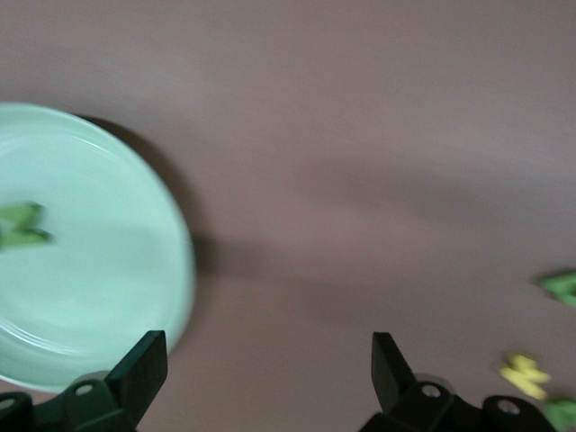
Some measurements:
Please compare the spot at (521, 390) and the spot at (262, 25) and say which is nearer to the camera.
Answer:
the spot at (262, 25)
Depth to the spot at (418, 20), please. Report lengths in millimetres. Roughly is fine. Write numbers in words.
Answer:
two hundred fourteen millimetres
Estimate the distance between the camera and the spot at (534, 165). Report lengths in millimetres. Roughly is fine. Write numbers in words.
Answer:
two hundred thirty-three millimetres
